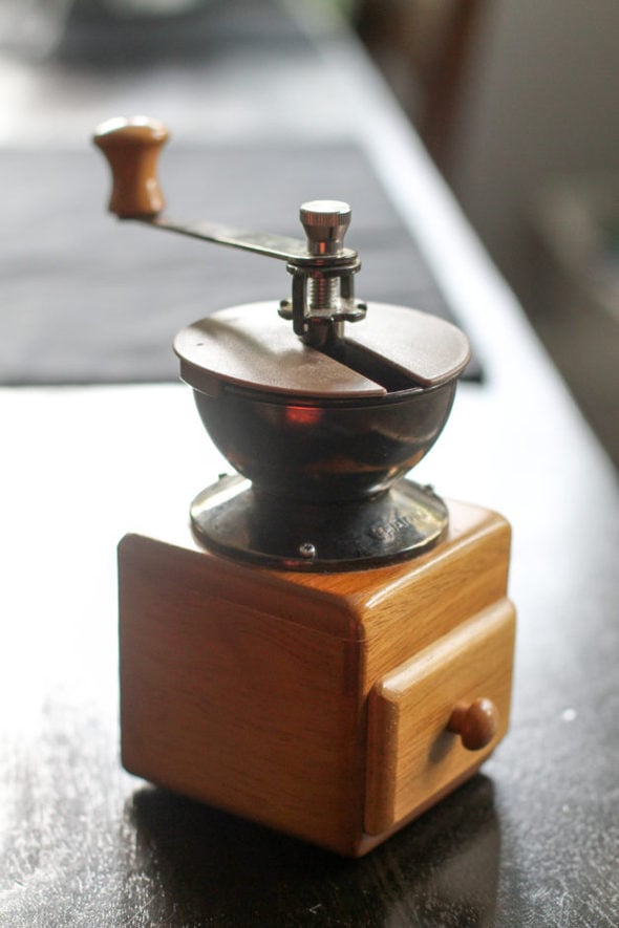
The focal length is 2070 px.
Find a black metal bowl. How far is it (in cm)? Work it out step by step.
Position in the image: (324, 438)
Endpoints: (213, 440), (438, 436)
Size in pixels = sqrt((438 - 213)^2 + (440 - 436)^2) = 225 px
True size ≈ 6.3 cm
Distance from the camera = focal length * true size / size in pixels = 2070 * 6.3 / 225 = 58.0 cm
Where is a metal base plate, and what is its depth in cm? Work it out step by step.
Position in the image: (318, 527)
Endpoints: (192, 523), (446, 527)
Size in pixels = sqrt((446 - 192)^2 + (527 - 523)^2) = 254 px
True size ≈ 7.3 cm
Distance from the camera = focal length * true size / size in pixels = 2070 * 7.3 / 254 = 59.5 cm
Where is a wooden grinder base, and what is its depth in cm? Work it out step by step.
Position in the image: (314, 678)
Endpoints: (122, 694), (509, 663)
Size in pixels = sqrt((509 - 122)^2 + (694 - 663)^2) = 388 px
True size ≈ 11.2 cm
Distance from the camera = focal length * true size / size in pixels = 2070 * 11.2 / 388 = 59.8 cm
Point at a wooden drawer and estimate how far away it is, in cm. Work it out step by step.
Position in the image: (428, 714)
Endpoints: (365, 827), (506, 599)
Size in pixels = sqrt((506 - 365)^2 + (827 - 599)^2) = 268 px
True size ≈ 7.8 cm
Distance from the camera = focal length * true size / size in pixels = 2070 * 7.8 / 268 = 60.2 cm
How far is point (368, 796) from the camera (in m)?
0.588
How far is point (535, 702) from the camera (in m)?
0.681
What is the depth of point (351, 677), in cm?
57.7
